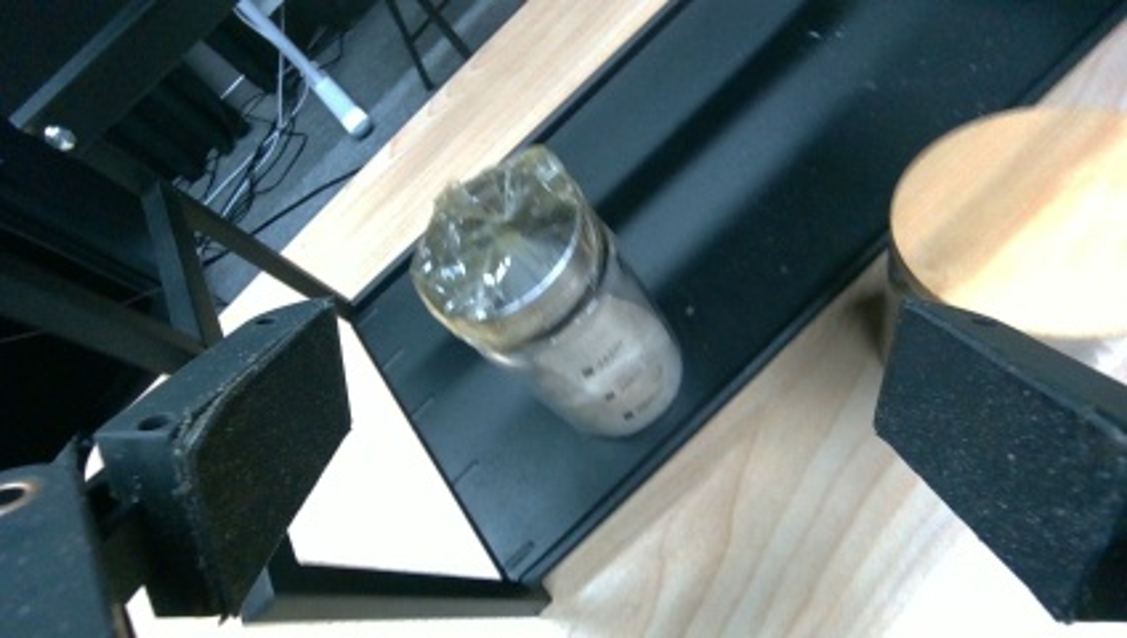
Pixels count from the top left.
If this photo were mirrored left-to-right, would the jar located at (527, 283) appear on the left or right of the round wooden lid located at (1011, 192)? right
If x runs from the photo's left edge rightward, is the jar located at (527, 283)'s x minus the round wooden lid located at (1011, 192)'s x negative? yes
